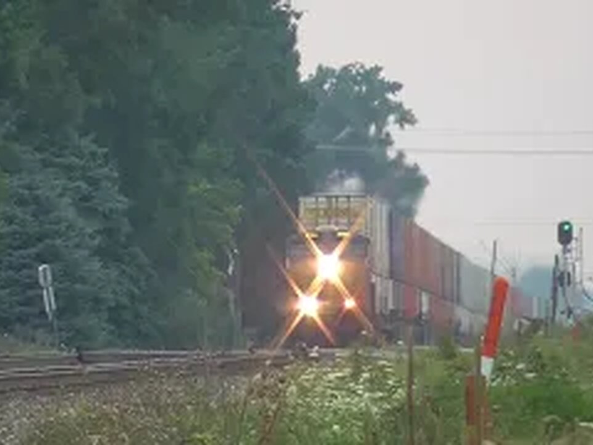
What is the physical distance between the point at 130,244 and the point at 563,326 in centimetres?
2543

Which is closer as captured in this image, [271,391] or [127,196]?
[271,391]

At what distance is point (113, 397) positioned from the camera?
1789 cm

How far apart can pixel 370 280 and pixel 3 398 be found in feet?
86.7

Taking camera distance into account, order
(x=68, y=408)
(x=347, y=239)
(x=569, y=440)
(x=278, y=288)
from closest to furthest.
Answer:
(x=569, y=440), (x=68, y=408), (x=347, y=239), (x=278, y=288)

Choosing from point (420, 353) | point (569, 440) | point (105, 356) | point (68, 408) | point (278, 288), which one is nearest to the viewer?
point (569, 440)

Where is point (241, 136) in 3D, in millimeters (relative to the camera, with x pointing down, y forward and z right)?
(-3319, 70725, -2129)

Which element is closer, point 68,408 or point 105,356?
point 68,408

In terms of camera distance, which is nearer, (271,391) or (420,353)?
(271,391)

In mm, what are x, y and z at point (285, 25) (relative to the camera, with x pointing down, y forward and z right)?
(-8261, 77128, -480)

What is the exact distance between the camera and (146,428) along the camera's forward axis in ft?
43.5

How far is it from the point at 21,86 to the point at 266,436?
37.6 metres

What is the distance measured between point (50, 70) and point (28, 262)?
6472 millimetres

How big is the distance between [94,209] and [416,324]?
9.48 metres

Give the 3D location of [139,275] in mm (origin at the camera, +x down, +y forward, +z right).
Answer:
(1570, 54524, -4654)

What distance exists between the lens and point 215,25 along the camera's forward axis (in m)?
62.8

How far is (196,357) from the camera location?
22296 mm

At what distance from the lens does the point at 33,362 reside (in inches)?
1169

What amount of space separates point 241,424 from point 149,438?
2.36ft

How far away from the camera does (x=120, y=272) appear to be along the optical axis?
52.6 metres

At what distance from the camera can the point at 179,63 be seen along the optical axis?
58665mm

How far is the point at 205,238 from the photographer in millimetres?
61833

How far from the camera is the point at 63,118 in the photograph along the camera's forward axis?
50.4 metres
